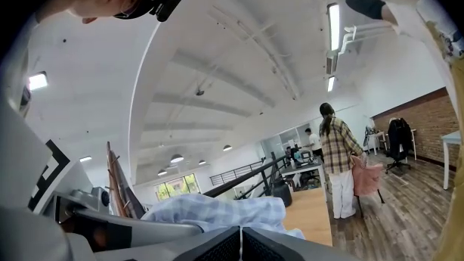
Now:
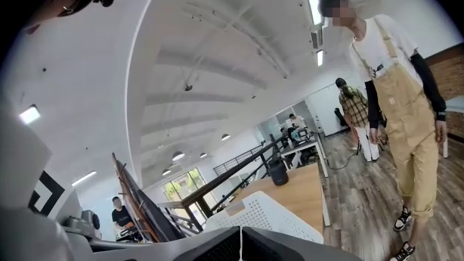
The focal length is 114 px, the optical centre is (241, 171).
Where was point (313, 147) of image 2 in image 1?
[315, 171]
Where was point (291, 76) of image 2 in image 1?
[300, 98]
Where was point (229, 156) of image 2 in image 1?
[227, 167]
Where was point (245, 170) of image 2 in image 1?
[243, 184]
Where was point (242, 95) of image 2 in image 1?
[249, 110]
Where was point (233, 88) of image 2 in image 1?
[242, 102]
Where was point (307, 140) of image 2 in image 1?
[310, 162]
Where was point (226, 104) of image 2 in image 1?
[233, 115]
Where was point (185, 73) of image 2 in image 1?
[199, 77]
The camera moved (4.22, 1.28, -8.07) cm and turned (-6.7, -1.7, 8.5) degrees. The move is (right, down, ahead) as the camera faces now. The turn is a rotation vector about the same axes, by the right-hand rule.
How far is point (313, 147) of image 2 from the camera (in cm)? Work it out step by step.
Same point in image 1: (315, 171)
Lens distortion: too large to triangulate
Depth ≈ 312.7 cm
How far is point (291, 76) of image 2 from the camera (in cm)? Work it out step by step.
Same point in image 1: (300, 98)
Lens distortion: too large to triangulate
Depth ≈ 421.1 cm
